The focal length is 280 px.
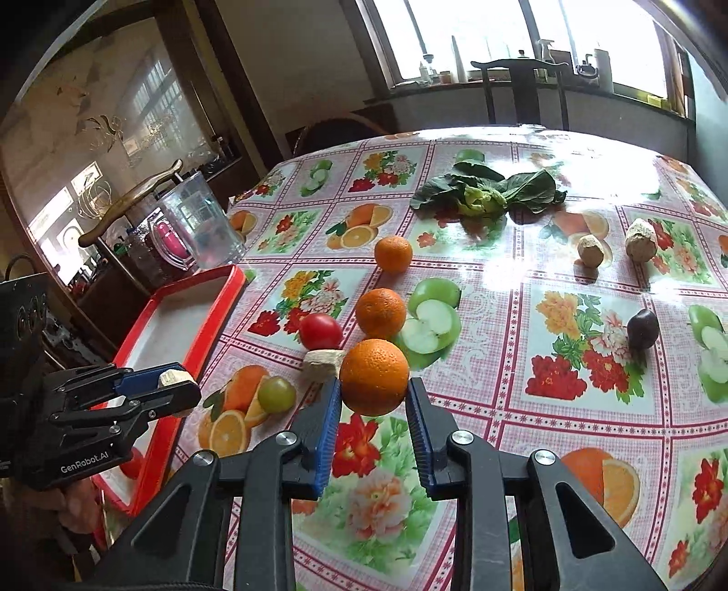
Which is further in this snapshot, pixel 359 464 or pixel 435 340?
pixel 435 340

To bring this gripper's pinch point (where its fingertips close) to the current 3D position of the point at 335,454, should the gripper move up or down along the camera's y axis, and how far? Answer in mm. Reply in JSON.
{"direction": "down", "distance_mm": 51}

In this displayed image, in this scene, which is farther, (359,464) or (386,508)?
(359,464)

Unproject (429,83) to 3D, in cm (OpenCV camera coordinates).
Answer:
(30.7, -122.1, 109.7)

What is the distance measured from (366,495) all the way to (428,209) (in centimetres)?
28.9

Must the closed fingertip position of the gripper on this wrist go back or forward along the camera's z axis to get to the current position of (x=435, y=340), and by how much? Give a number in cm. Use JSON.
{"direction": "forward", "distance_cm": 6.3}

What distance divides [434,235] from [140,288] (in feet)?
2.626

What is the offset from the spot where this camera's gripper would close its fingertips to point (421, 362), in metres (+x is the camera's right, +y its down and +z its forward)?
(0.032, -0.003, 0.054)

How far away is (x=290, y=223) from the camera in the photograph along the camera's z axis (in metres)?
0.395

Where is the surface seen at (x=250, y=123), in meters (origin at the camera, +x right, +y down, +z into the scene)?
(-0.781, -1.220, 1.372)

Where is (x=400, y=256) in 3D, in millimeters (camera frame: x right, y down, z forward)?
(24, -48, 234)

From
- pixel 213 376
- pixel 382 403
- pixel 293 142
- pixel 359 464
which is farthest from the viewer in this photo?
pixel 293 142

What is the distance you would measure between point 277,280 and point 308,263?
0.041 metres

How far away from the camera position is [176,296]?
0.357 meters

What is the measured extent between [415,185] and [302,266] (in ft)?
0.589

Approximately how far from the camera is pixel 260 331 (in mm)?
255

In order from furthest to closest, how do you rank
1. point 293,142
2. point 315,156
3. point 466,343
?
point 293,142
point 315,156
point 466,343

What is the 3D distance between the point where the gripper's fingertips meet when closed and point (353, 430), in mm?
52

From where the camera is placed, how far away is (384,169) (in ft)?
1.228

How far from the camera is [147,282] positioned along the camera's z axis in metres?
0.630

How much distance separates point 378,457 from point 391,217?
0.263m

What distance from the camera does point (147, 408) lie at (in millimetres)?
119

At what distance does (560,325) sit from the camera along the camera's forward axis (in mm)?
165

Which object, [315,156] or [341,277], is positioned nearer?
[341,277]

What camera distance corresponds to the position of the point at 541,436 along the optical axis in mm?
125

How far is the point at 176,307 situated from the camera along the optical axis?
1.144ft

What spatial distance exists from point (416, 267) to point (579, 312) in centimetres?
14.7
